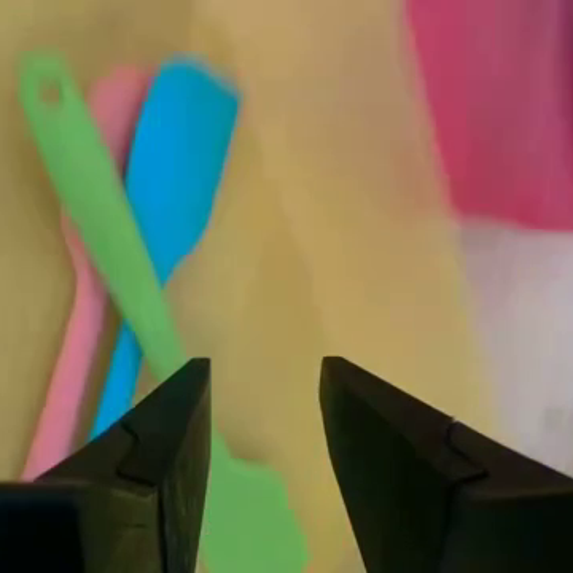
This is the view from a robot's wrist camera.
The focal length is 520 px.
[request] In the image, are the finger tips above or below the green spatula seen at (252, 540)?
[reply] Above
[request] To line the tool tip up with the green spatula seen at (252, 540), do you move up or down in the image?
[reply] Down
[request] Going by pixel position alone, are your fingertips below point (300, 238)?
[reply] Yes
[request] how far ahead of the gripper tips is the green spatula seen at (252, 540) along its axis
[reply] 5.4 cm
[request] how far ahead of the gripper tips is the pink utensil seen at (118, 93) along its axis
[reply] 7.8 cm
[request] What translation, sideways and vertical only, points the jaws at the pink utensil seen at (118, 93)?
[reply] Left by 4.1 cm, then up by 5.7 cm
